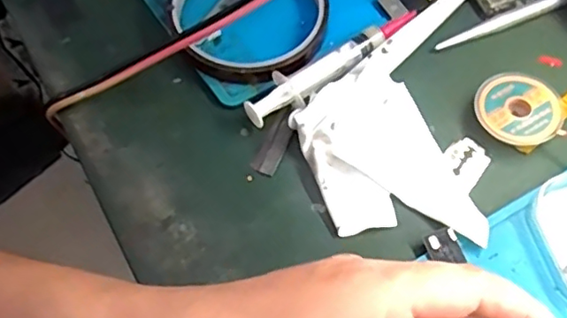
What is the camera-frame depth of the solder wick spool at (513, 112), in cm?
31.0
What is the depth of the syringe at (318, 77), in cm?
31.3
